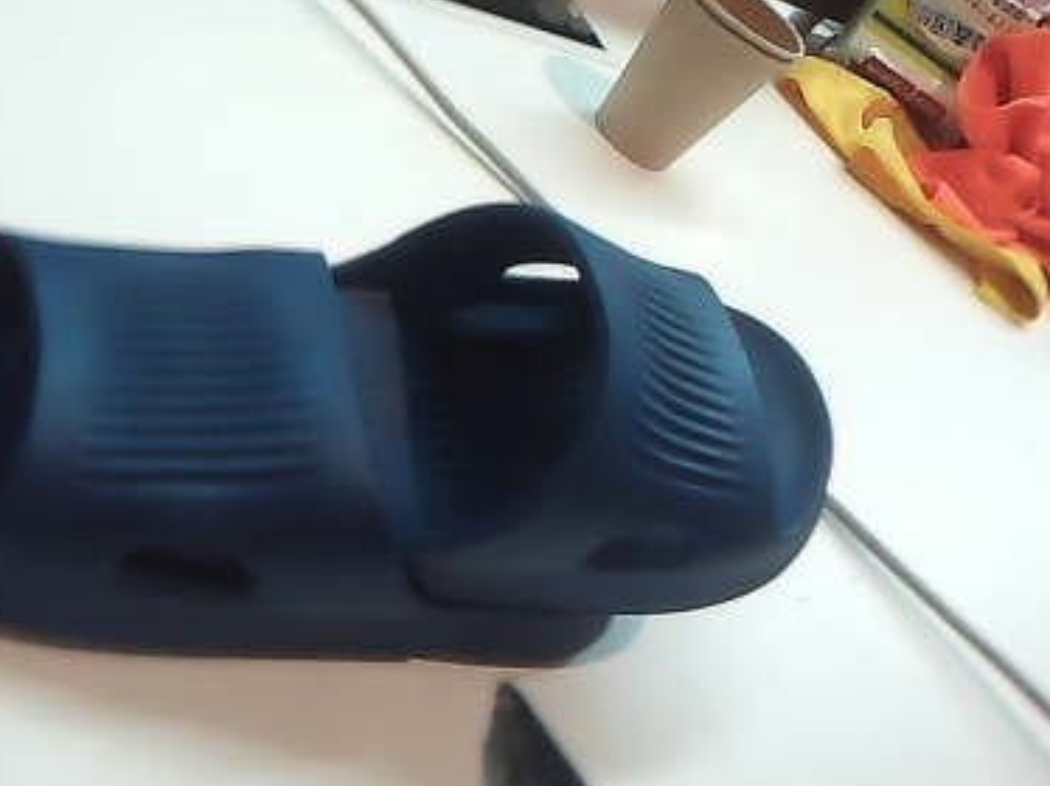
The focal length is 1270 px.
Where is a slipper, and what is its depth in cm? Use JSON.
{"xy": [481, 439], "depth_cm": 40.1}
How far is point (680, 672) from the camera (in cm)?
43.8
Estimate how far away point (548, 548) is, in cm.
34.0
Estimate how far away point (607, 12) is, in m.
0.88
